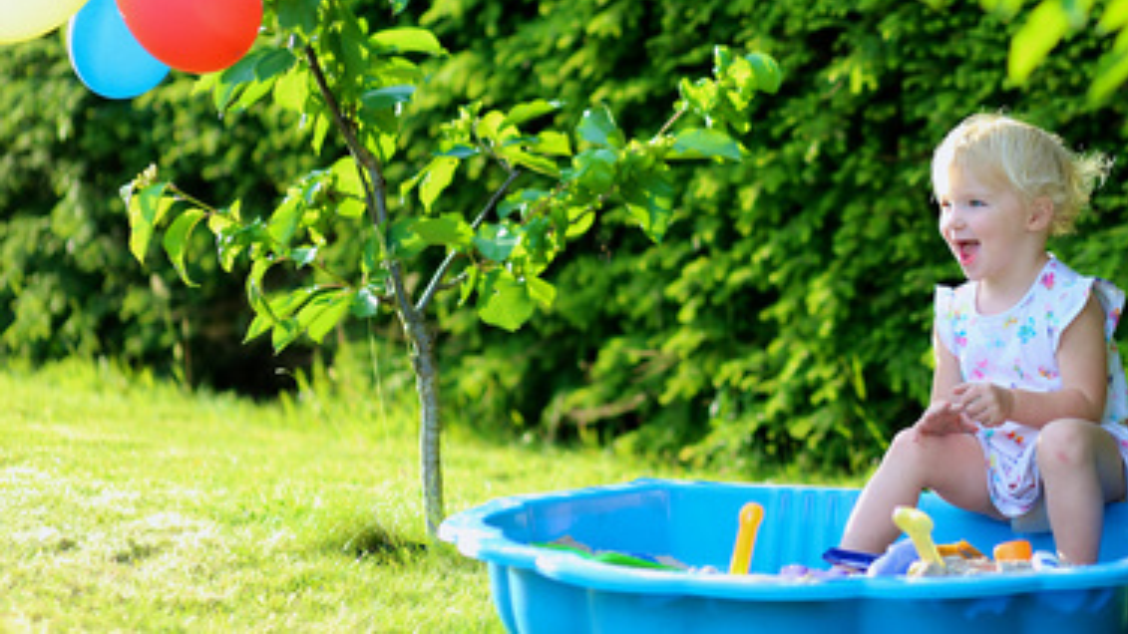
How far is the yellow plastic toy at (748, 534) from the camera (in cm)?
254.7
